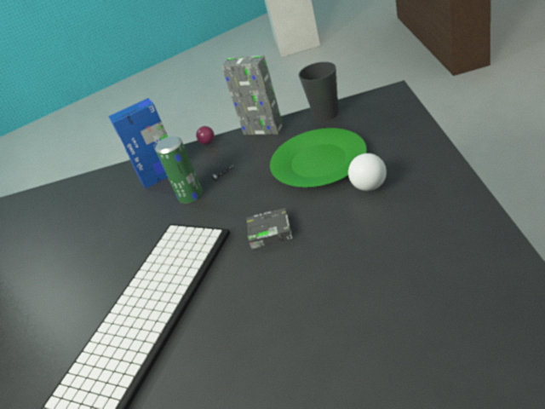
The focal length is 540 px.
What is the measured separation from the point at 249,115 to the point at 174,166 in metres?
0.251

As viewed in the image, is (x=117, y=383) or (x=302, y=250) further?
(x=302, y=250)

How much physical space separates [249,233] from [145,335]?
0.244m

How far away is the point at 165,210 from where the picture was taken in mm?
1091

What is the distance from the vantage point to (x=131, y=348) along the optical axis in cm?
81.2

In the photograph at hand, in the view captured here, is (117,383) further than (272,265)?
No

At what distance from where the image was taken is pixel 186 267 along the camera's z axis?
920 mm

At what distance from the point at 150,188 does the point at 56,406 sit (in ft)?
1.694

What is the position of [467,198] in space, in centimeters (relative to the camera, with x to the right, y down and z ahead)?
(32.8, -0.9, 90.5)

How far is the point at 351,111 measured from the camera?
120.8 cm

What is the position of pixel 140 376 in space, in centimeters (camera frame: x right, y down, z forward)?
(-18.9, 24.7, 77.4)

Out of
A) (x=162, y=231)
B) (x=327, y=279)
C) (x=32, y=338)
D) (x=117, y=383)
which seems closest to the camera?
(x=117, y=383)

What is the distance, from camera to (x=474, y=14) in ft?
8.028

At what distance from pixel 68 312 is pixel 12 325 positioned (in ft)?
0.346

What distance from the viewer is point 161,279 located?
0.914 meters

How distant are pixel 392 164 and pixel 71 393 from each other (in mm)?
674

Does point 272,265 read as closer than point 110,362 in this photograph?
No

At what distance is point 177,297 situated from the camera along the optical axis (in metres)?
0.871

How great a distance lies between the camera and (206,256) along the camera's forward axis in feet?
3.059

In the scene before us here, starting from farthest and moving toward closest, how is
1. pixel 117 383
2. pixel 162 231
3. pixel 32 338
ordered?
pixel 162 231
pixel 32 338
pixel 117 383

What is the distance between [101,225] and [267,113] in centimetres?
42.3

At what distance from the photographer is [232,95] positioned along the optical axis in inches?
46.33

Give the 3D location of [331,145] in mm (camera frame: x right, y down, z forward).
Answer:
(123, -123, 1117)
